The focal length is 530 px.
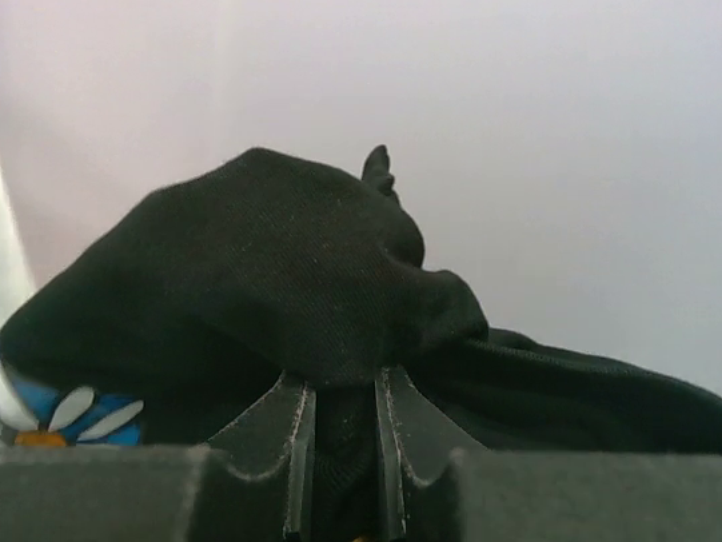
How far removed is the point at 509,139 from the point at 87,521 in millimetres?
263

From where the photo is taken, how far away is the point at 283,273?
0.113 m

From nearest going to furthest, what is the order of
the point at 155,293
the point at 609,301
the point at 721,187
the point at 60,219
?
the point at 155,293 → the point at 721,187 → the point at 609,301 → the point at 60,219

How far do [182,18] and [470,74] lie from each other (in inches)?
7.35

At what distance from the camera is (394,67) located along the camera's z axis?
11.01 inches

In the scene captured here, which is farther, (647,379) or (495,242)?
(495,242)

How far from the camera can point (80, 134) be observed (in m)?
0.389

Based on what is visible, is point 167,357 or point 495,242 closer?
point 167,357

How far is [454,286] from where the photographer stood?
0.129 m

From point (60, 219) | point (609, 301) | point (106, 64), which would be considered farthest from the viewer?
point (60, 219)

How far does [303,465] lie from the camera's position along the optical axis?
7.9cm

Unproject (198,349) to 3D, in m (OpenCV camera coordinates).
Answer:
(-0.040, 0.019, 0.129)

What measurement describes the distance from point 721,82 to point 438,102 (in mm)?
122

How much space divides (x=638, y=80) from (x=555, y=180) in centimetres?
5.4

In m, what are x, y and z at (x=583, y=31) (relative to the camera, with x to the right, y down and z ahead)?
(0.099, -0.106, 0.236)

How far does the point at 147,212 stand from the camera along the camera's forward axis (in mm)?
121

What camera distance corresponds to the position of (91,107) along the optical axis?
37.6 cm

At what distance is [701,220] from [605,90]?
7.3cm

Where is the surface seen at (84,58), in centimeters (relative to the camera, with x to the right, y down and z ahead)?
(-19.1, -14.7, 36.3)

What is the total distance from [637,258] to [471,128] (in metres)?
0.103

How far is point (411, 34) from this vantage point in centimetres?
27.1

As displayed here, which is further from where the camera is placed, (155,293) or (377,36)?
(377,36)

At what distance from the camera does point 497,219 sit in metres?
0.279
